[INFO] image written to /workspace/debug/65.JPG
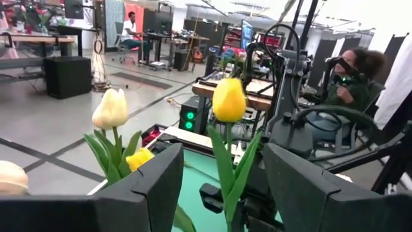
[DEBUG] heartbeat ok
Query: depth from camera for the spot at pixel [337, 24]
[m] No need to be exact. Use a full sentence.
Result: The spot at pixel [337, 24] is at a depth of 4.5 meters.
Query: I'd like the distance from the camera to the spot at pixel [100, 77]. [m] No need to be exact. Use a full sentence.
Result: The spot at pixel [100, 77] is at a depth of 4.1 meters.
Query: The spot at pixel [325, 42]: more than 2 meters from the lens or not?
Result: yes
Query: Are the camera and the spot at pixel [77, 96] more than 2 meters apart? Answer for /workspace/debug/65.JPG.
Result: yes
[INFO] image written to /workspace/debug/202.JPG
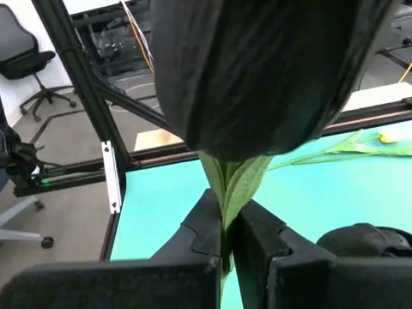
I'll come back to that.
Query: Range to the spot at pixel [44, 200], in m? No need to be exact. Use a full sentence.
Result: From the lens, the spot at pixel [44, 200] is about 1.9 meters away.
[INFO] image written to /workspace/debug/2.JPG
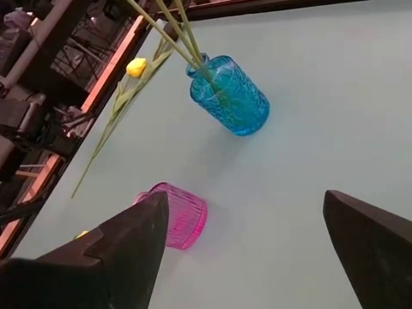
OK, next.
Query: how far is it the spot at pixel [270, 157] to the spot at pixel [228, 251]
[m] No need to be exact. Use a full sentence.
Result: A string stretched from the spot at pixel [270, 157] to the spot at pixel [228, 251] would measure 0.1 meters.
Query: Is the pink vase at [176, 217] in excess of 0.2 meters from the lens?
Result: yes
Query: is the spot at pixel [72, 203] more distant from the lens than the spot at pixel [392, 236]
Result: yes
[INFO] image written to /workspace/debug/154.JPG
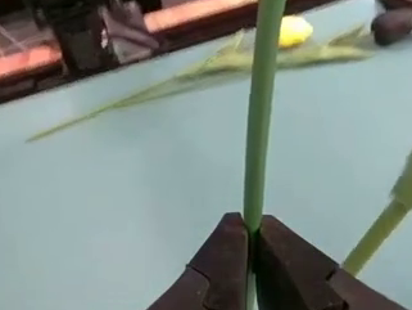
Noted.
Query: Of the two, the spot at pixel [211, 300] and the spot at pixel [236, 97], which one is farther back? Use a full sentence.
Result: Of the two, the spot at pixel [211, 300] and the spot at pixel [236, 97], the farther is the spot at pixel [236, 97].
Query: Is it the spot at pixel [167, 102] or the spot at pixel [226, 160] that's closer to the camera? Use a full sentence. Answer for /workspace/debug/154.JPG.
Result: Of the spot at pixel [167, 102] and the spot at pixel [226, 160], the shallower in depth is the spot at pixel [226, 160].
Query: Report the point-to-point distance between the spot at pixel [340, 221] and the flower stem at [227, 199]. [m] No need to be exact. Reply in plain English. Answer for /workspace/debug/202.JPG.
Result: Straight-line distance, the spot at pixel [340, 221] to the flower stem at [227, 199]: 0.4 meters.
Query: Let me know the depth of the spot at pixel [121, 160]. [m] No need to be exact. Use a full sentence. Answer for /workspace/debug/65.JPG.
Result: The z-distance from the camera to the spot at pixel [121, 160] is 0.3 meters.
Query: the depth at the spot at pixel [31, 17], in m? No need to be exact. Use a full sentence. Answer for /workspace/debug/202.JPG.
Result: Relative to the camera, the spot at pixel [31, 17] sits at a depth of 2.9 meters.
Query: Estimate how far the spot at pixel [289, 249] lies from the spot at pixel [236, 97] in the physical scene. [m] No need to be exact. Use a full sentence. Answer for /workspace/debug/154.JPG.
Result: A string stretched from the spot at pixel [236, 97] to the spot at pixel [289, 249] would measure 0.3 meters.
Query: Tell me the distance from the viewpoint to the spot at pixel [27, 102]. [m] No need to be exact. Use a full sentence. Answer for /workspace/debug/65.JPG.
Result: The distance between the lens and the spot at pixel [27, 102] is 2.9 meters.
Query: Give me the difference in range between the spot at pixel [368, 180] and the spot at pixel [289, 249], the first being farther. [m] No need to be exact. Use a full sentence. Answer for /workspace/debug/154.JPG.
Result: The distance from the camera to the spot at pixel [368, 180] exceeds that to the spot at pixel [289, 249] by 0.2 meters.
